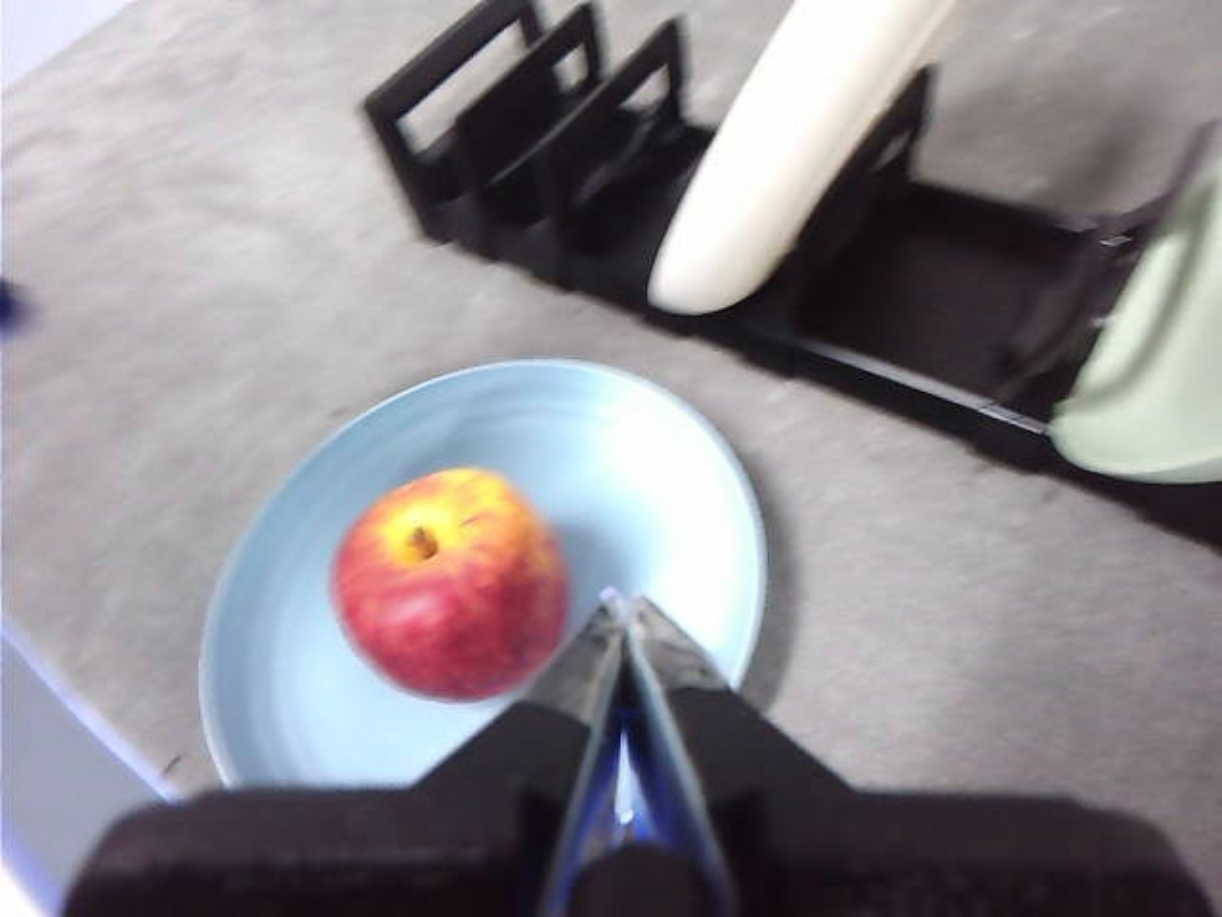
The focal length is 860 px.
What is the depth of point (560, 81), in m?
0.431
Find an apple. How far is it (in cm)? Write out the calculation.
Location: (447, 574)
Edges: (375, 666), (532, 509)
Size in the image = √((532 − 375)² + (666 − 509)²) = 222 px
True size ≈ 6.5 cm
Depth = focal length × true size / size in the image = 860 × 6.5 / 222 = 25.2 cm
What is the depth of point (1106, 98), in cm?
41.9
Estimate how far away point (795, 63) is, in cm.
21.9
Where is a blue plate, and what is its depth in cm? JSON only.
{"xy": [646, 497], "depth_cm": 33.3}
